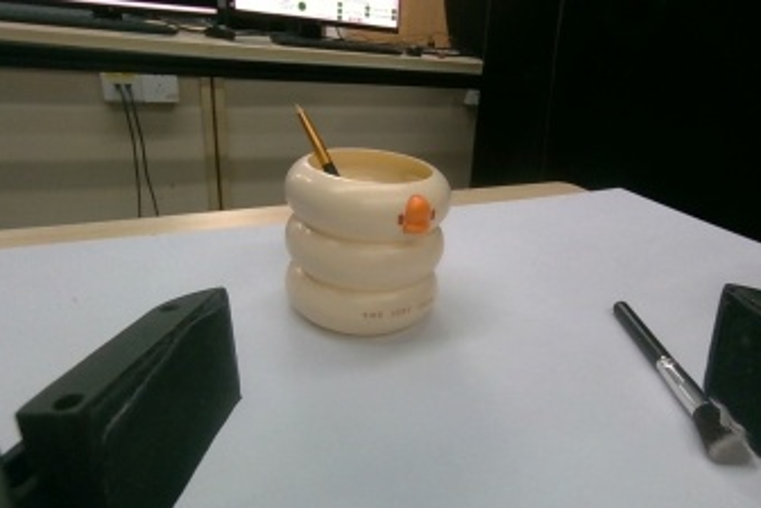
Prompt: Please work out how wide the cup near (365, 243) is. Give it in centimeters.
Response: Roughly 9.6 centimeters.

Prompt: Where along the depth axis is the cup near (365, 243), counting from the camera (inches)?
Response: Roughly 11.0 inches.

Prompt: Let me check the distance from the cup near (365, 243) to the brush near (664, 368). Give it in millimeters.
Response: Roughly 200 millimeters.

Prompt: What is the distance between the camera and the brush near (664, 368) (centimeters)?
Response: Roughly 30.4 centimeters.

